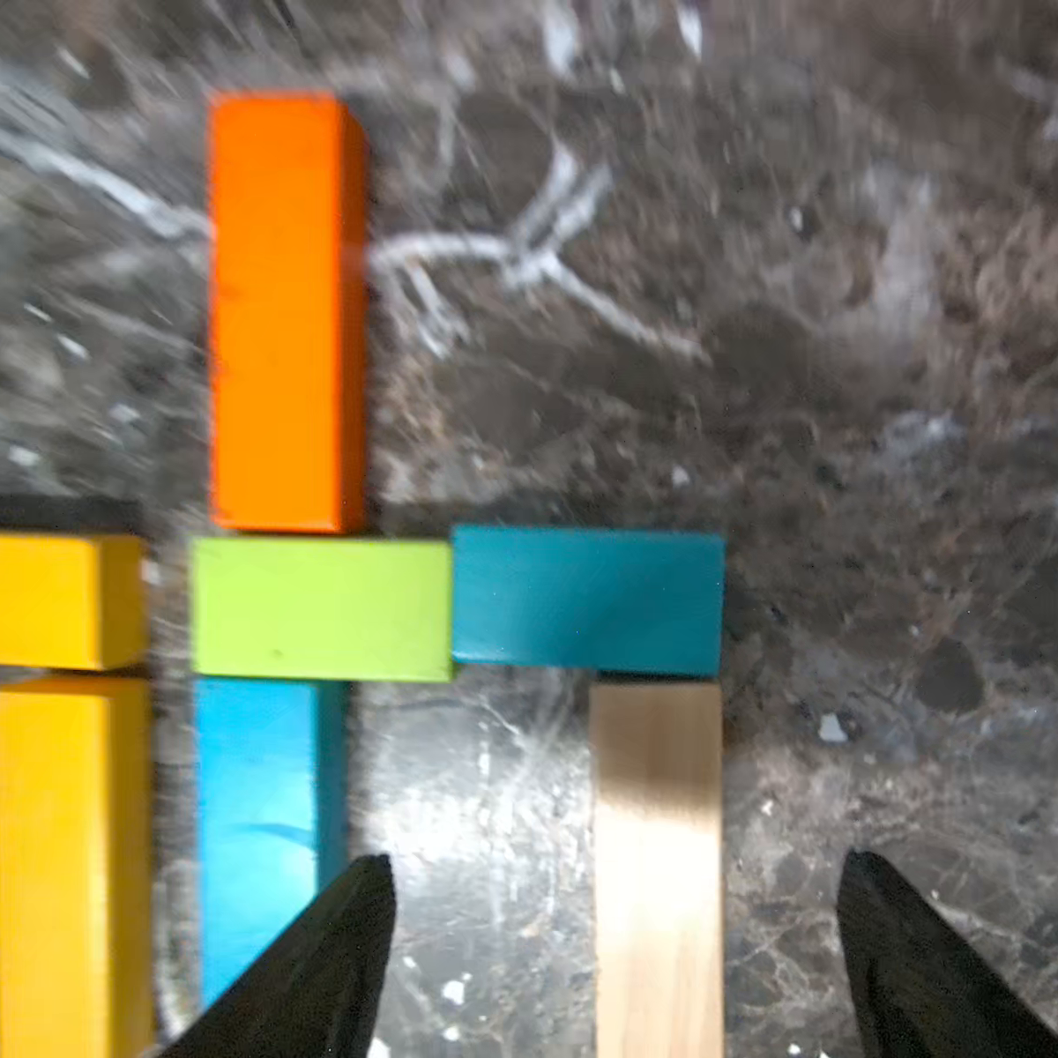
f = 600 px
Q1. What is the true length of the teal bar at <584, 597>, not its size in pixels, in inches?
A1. 2.4 in

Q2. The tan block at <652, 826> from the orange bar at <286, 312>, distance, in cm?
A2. 13.6 cm

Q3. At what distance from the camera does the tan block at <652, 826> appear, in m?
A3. 0.136 m

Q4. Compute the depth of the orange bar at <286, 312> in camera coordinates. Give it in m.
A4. 0.132 m

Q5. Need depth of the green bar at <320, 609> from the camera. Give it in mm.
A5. 135 mm

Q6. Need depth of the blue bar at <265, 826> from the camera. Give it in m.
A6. 0.139 m

